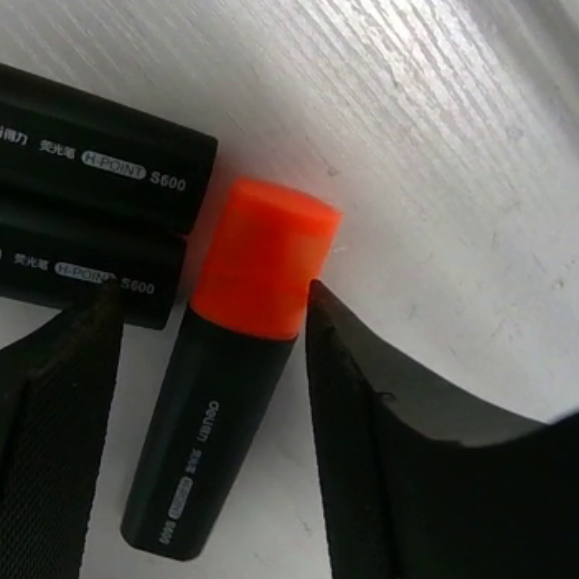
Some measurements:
What's the grasp width for the orange-capped highlighter? Answer: 2.6 centimetres.
What depth does the camera see the orange-capped highlighter at? Answer: 14.3 centimetres.
